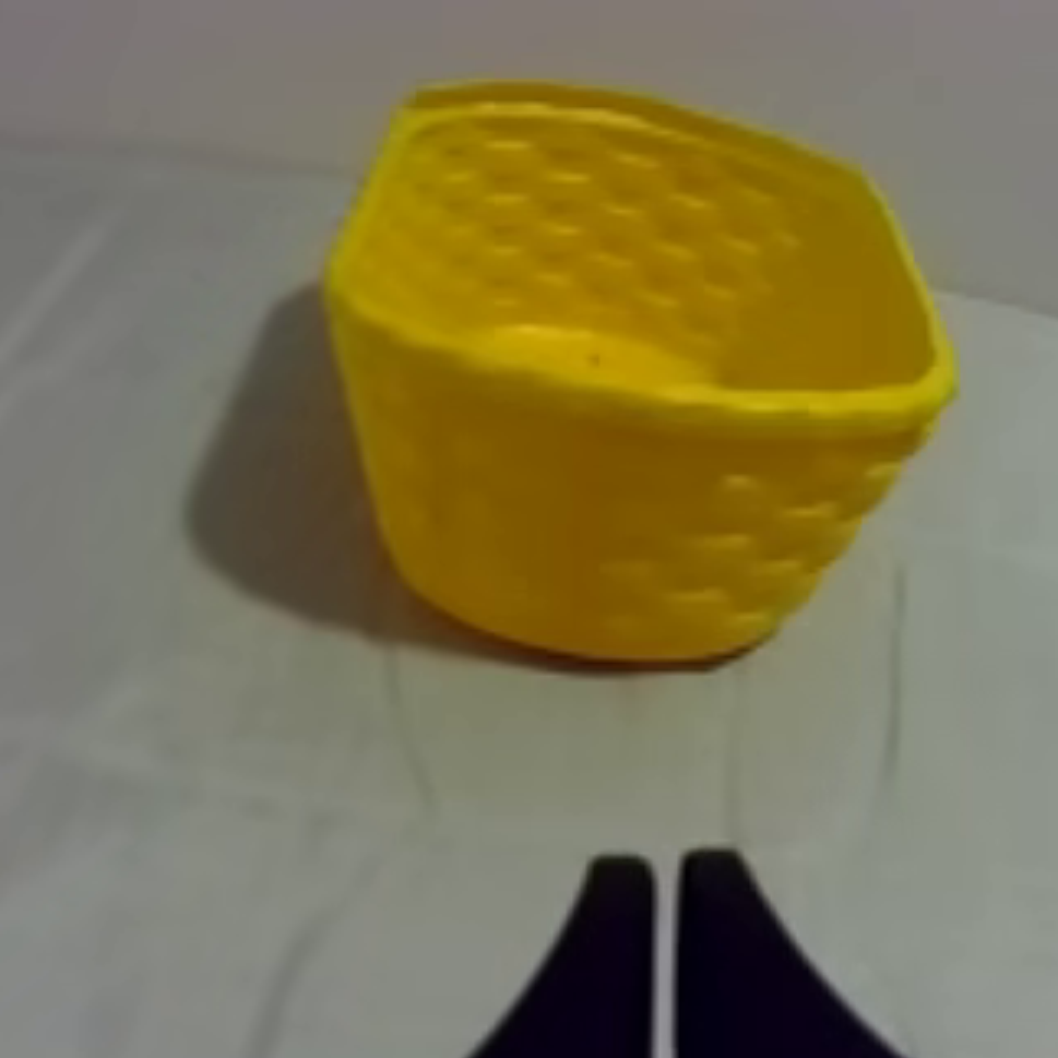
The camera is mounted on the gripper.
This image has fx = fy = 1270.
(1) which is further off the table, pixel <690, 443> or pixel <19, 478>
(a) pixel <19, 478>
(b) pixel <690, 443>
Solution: (b) pixel <690, 443>
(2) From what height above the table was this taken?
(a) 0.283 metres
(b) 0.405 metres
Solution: (a) 0.283 metres
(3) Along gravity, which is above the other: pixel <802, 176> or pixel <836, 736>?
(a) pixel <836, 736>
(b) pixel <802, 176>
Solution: (b) pixel <802, 176>
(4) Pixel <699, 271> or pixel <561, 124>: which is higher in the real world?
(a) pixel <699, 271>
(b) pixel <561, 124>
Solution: (b) pixel <561, 124>
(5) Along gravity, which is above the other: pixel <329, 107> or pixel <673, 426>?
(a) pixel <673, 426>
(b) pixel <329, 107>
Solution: (a) pixel <673, 426>
